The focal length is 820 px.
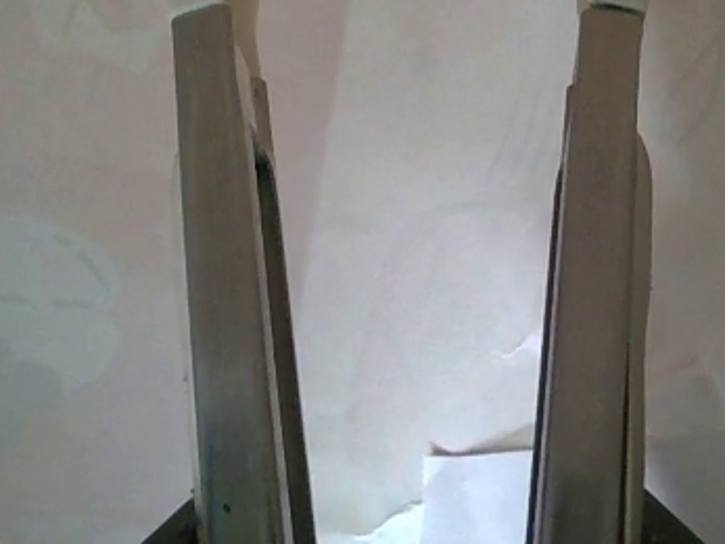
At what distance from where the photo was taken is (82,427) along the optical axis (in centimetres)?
32.2

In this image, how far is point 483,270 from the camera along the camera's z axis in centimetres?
22.8

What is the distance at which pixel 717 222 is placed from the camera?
19.4 cm

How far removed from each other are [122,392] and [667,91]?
0.217 meters

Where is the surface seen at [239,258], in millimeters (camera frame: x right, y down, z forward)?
(-14, -2, 93)

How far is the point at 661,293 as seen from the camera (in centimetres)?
20.2

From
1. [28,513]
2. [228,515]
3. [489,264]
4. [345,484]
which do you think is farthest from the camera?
[28,513]

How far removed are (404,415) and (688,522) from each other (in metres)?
0.084

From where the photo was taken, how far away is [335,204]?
0.254m

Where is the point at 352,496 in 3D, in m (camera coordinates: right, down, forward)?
(-0.003, 0.069, 0.256)

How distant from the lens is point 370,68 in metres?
0.245

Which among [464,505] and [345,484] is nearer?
[464,505]

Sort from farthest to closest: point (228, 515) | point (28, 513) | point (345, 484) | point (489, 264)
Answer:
point (28, 513) → point (345, 484) → point (489, 264) → point (228, 515)

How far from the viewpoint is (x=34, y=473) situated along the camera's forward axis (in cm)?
33.8

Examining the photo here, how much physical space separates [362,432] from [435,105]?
0.329ft

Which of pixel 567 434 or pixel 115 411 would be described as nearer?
pixel 567 434

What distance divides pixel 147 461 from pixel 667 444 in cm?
18.6

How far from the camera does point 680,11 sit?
19.6 cm

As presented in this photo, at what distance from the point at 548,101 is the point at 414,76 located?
0.042 meters

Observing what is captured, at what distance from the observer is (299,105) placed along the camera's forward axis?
0.258 metres

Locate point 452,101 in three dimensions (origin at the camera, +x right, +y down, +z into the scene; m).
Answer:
(0.026, -0.048, 0.231)

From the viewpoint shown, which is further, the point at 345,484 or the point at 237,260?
the point at 345,484

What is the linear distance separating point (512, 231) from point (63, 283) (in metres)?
0.186
